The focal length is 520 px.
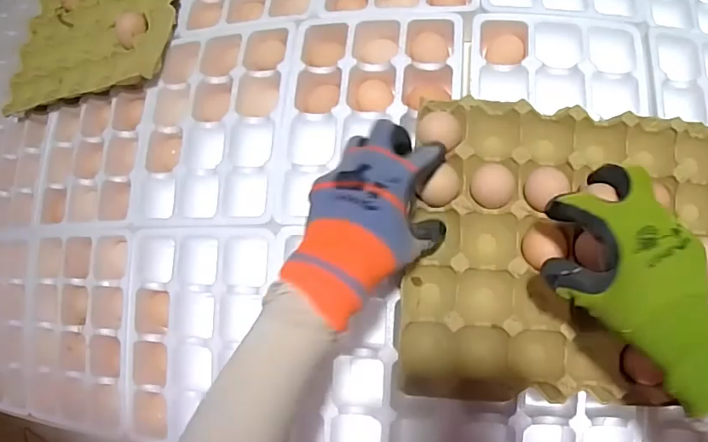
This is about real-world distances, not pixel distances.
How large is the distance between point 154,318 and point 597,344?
46.0 cm

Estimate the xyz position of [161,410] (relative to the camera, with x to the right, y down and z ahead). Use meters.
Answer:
(-0.229, 0.205, 0.546)

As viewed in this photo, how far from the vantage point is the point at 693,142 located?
1.361 ft

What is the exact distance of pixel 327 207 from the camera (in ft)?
1.260

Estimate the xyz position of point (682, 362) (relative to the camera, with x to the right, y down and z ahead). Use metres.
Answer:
(0.194, 0.080, 0.257)

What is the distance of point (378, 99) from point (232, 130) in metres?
0.162

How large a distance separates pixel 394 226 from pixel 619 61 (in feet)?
1.050

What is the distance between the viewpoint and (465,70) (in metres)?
0.520

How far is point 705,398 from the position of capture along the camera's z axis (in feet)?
0.813

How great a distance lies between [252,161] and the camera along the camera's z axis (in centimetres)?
55.2

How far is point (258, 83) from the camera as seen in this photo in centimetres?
57.2

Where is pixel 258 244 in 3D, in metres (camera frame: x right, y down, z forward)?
(-0.098, 0.022, 0.532)

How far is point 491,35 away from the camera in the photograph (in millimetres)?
555

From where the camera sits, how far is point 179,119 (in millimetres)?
587

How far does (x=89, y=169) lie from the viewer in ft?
1.994
